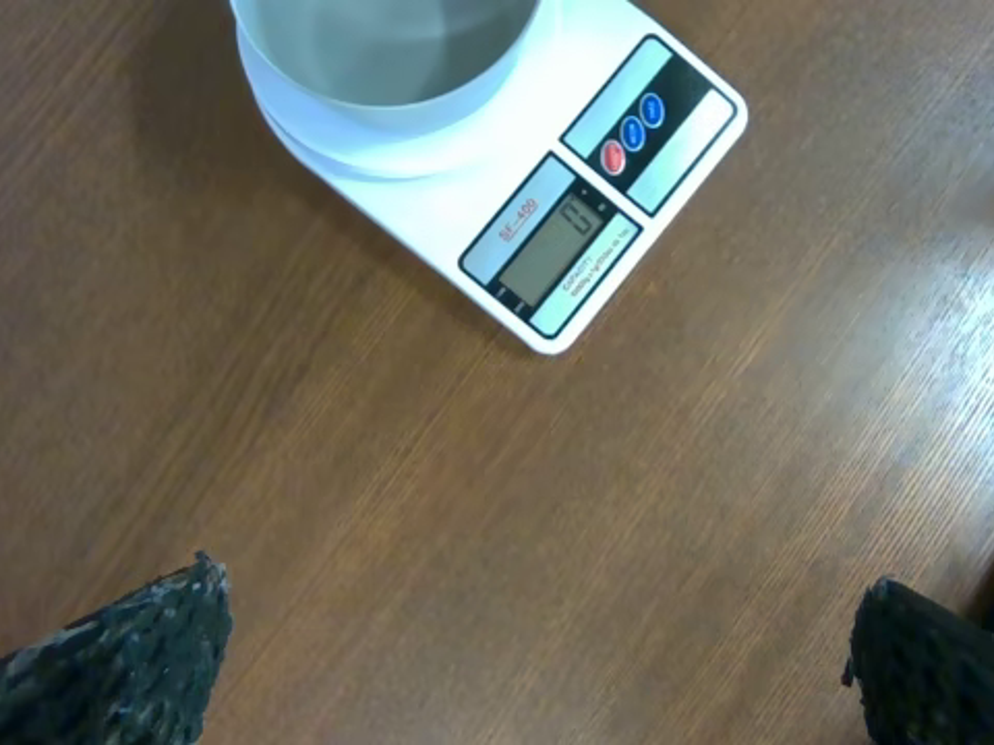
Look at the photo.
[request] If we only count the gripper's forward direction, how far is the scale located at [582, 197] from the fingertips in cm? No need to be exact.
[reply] 24 cm
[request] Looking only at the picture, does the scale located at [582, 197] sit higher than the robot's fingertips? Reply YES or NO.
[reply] YES
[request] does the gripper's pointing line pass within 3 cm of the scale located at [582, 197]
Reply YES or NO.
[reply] YES
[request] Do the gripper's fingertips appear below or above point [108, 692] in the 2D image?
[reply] above
